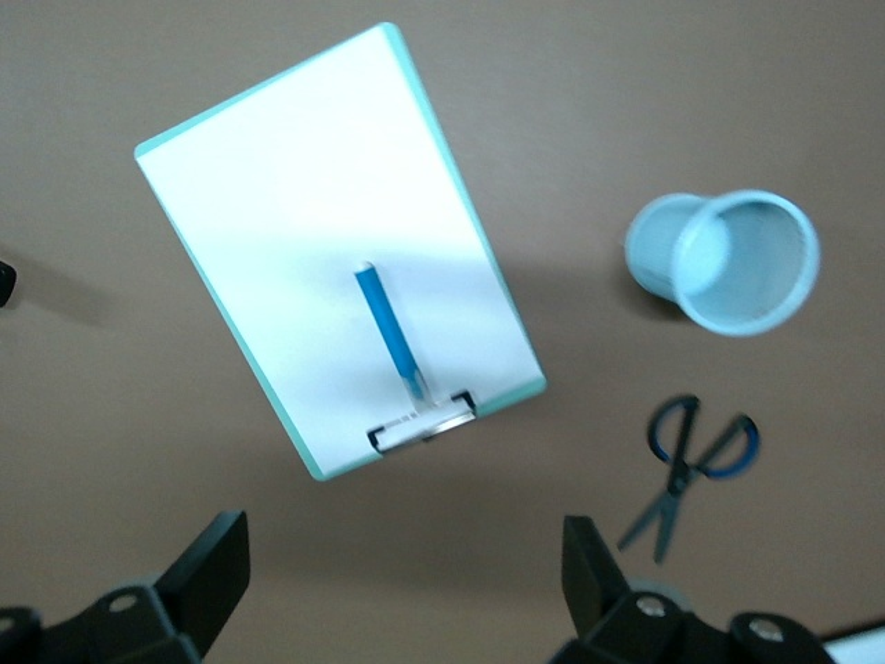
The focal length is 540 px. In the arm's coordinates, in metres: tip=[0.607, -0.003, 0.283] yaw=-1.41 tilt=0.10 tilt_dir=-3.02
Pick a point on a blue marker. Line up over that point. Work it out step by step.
Blue marker: at (390, 339)
Going straight down, the gripper lands at: (430, 333)
Error right in the image: about -0.032 m
Error up in the image: about -0.003 m
Image right, in the arm's axes = (cos(yaw), sin(yaw)) = (cos(-1.41), sin(-1.41)) = (0.160, -0.987)
Image up, in the arm's axes = (-sin(yaw), cos(yaw)) = (0.987, 0.160)
Move = error right * image right + error up * image up = -0.032 * (0.160, -0.987) + (-0.003) * (0.987, 0.160) = (-0.008, 0.031) m
Goal = tip + move = (0.607, -0.003) + (-0.008, 0.031) = (0.599, 0.028) m
Length of the move = sqrt((-0.008)^2 + 0.031^2) = 0.032 m
Lined up already (within 0.02 m)? 0.032 >= 0.02, so no
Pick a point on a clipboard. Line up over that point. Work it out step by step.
Clipboard: at (277, 248)
Going straight down, the gripper lands at: (430, 333)
Error right in the image: about -0.120 m
Error up in the image: about 0.070 m
Image right, in the arm's axes = (cos(yaw), sin(yaw)) = (cos(-1.41), sin(-1.41)) = (0.160, -0.987)
Image up, in the arm's axes = (-sin(yaw), cos(yaw)) = (0.987, 0.160)
Move = error right * image right + error up * image up = -0.120 * (0.160, -0.987) + 0.070 * (0.987, 0.160) = (0.050, 0.130) m
Goal = tip + move = (0.607, -0.003) + (0.050, 0.130) = (0.657, 0.127) m
Length of the move = sqrt(0.050^2 + 0.130^2) = 0.139 m
Lined up already (within 0.02 m)? 0.139 >= 0.02, so no
